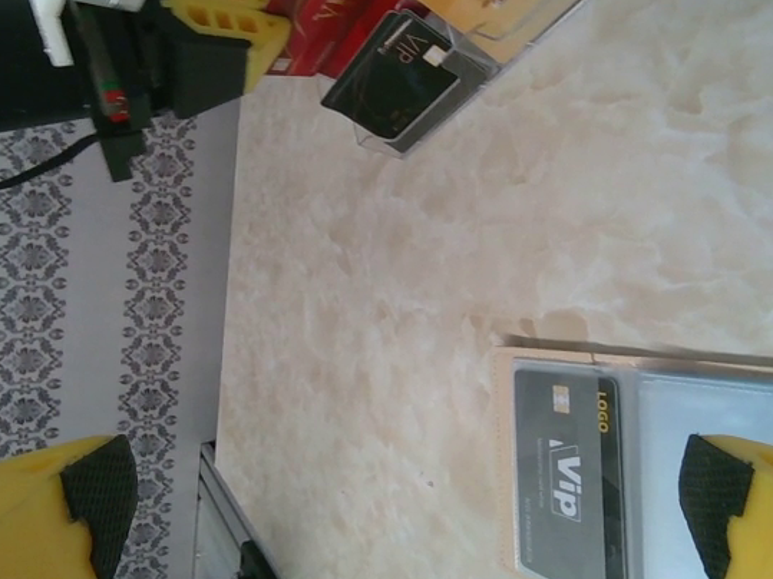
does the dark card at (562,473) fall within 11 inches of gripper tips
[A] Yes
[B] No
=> [A]
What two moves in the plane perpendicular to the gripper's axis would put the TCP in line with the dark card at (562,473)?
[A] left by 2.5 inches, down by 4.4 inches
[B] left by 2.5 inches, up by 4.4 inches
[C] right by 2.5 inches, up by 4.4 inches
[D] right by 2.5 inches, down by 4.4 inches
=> [D]
